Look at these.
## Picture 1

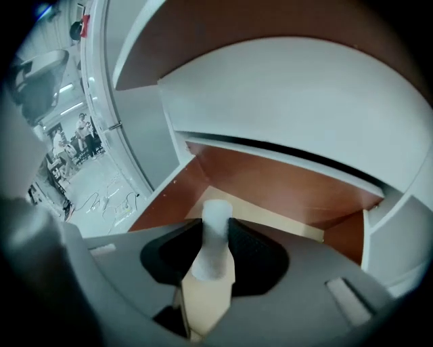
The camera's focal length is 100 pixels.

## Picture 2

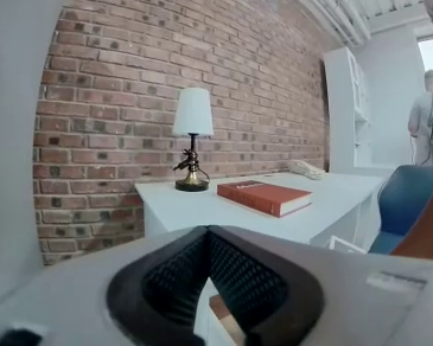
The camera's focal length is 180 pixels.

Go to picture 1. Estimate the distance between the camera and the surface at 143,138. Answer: Approximately 0.39 meters
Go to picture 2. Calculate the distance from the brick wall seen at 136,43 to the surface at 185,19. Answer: Approximately 0.32 meters
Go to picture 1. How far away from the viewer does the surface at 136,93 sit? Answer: Approximately 0.30 meters
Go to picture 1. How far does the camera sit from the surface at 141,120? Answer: Approximately 0.36 meters
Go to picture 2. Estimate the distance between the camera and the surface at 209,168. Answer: Approximately 0.92 meters
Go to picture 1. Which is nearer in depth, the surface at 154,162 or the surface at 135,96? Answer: The surface at 135,96
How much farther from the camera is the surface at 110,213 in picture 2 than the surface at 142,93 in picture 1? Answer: 0.35 meters
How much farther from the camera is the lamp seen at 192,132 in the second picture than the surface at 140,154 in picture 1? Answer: 0.22 meters
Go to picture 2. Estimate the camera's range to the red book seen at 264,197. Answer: Approximately 0.48 meters
